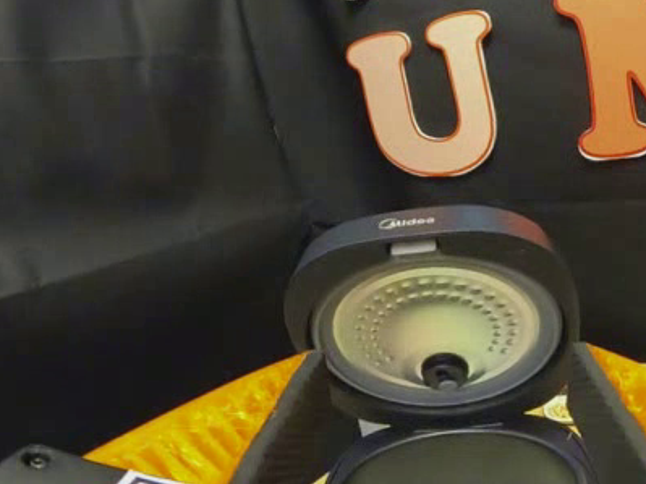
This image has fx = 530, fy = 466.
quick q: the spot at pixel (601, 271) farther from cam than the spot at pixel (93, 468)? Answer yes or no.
Yes
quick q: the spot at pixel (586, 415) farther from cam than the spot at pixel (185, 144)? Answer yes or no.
No
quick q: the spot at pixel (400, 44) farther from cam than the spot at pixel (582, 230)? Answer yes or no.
Yes
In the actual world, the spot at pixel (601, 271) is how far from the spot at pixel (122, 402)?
82.8 centimeters
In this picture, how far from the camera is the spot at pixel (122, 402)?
83.3 centimeters
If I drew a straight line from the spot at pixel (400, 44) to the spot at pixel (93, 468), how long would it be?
91.3 centimeters
